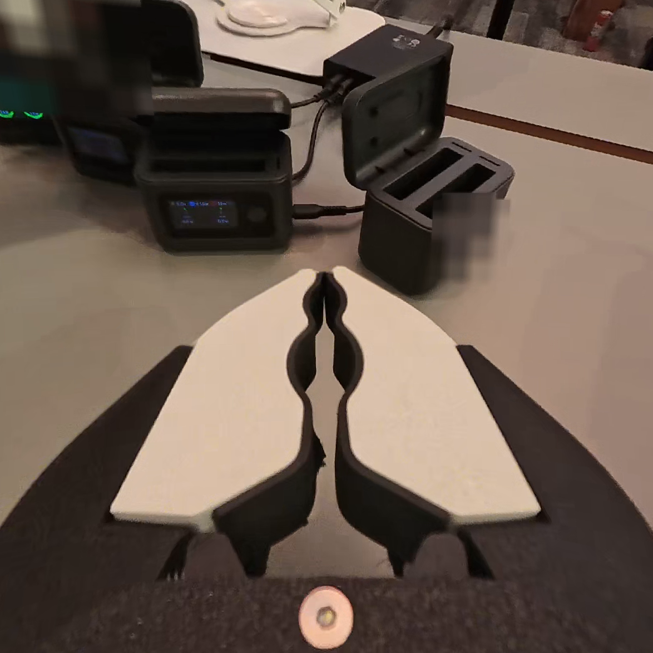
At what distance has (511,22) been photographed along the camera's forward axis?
2.246 metres

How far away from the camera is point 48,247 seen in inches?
9.69

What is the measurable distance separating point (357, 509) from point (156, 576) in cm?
3.1

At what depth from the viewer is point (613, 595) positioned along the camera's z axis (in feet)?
0.186

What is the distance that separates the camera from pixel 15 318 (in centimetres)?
21.7

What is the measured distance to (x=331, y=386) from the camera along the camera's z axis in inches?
8.11

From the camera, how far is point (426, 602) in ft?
0.172

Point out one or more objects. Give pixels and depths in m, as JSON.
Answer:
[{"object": "lit screen", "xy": [218, 207], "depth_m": 0.221}, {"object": "black power hub", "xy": [387, 52], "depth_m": 0.356}]

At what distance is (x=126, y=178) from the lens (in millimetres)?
269

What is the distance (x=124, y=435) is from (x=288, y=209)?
0.174 meters

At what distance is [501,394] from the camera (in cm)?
8.4

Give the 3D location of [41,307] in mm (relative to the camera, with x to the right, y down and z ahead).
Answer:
(-142, -11, 222)

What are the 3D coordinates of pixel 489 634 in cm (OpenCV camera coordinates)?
(1.7, 3.3, 5.0)
